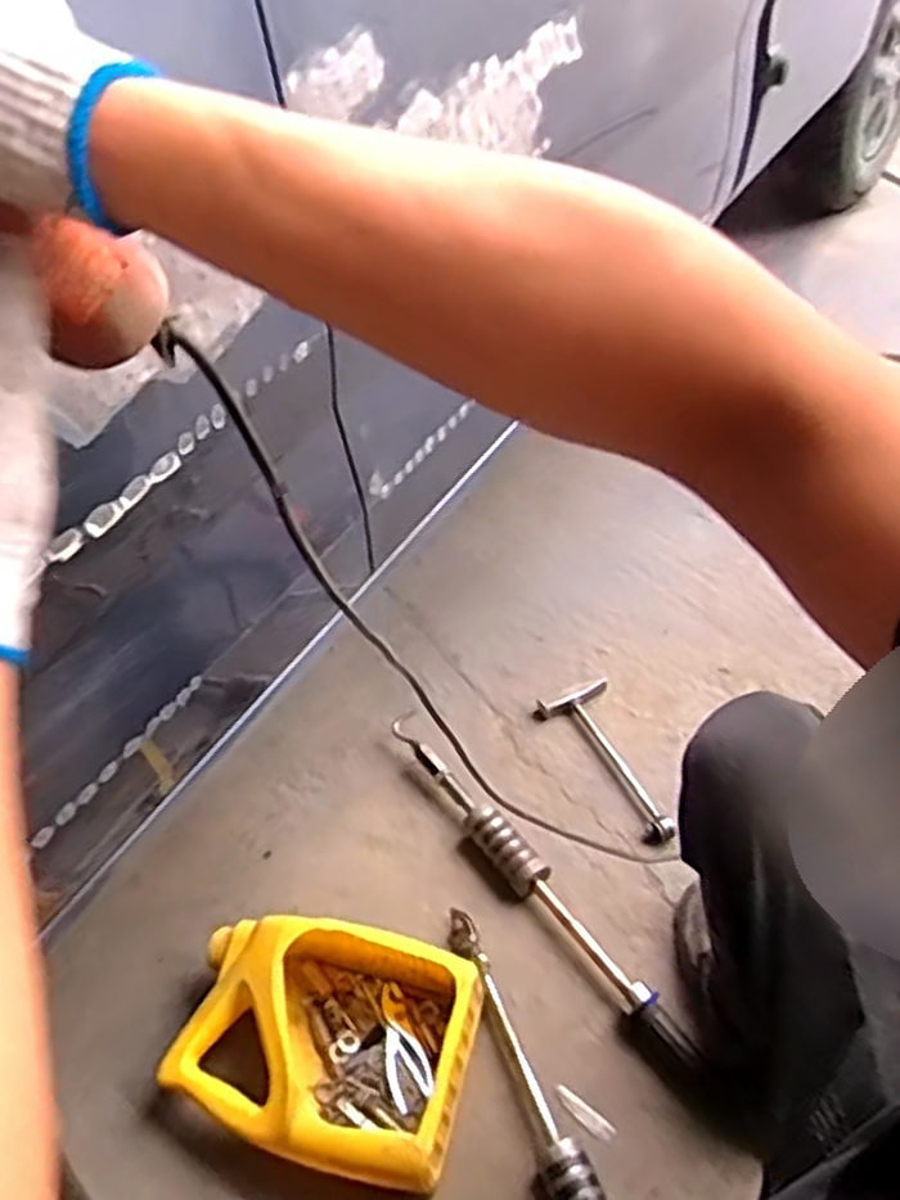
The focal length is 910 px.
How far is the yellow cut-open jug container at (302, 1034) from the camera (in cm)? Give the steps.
Edge pixels: (159, 1063), (449, 1142)
True span ≈ 30.5 cm
Apparent span = √((449 − 159)² + (1142 − 1063)²) = 301 px
Depth = focal length × true span / apparent span = 910 × 30.5 / 301 = 92.2 cm
